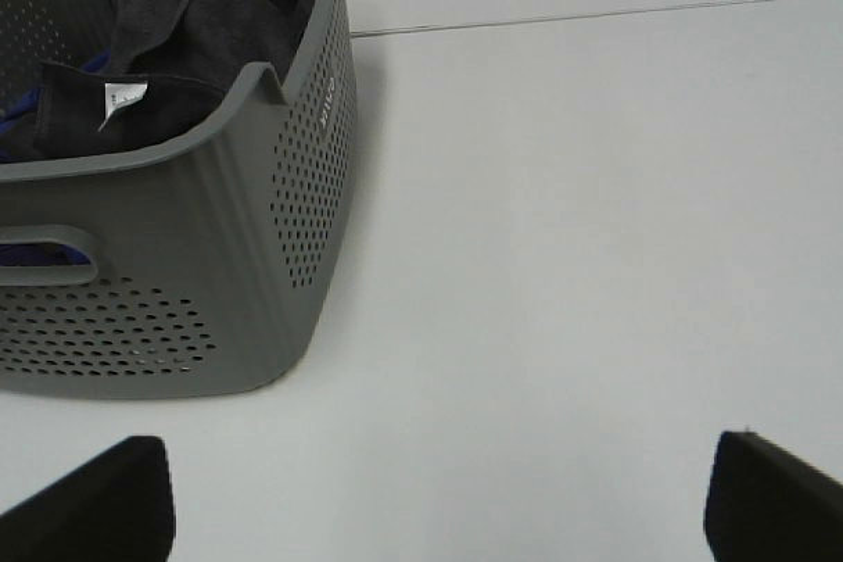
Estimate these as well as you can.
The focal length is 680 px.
Out of the small white label @ <124, 96> and the grey perforated basket @ <208, 236>, the TCP is closer to the grey perforated basket.
